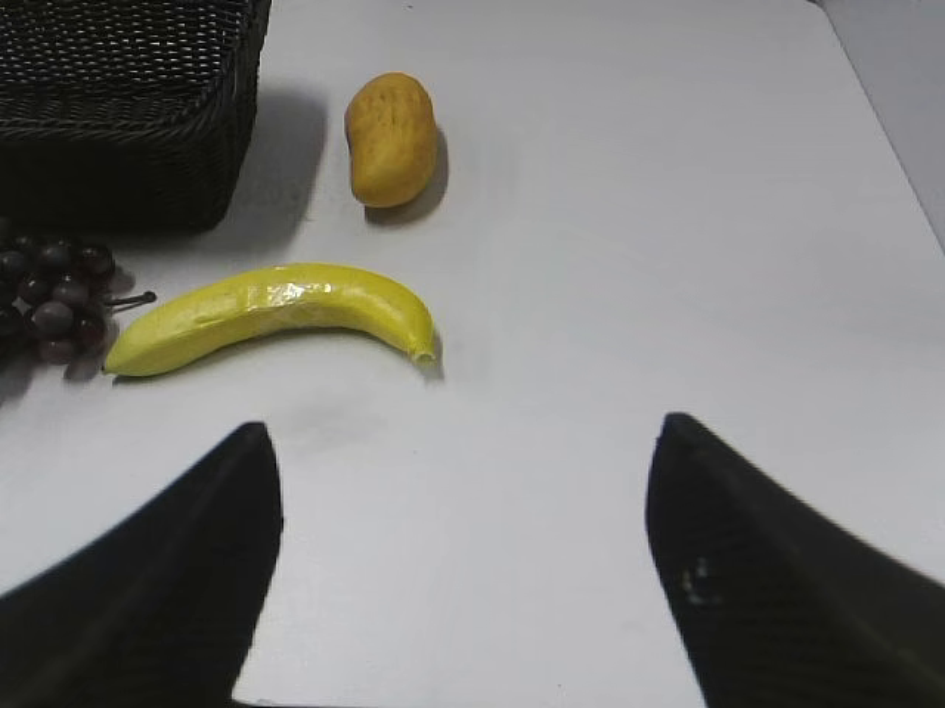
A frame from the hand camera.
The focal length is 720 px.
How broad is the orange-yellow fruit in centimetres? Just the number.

5.5

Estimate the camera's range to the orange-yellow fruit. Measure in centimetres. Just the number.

42.7

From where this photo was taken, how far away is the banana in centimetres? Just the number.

37.4

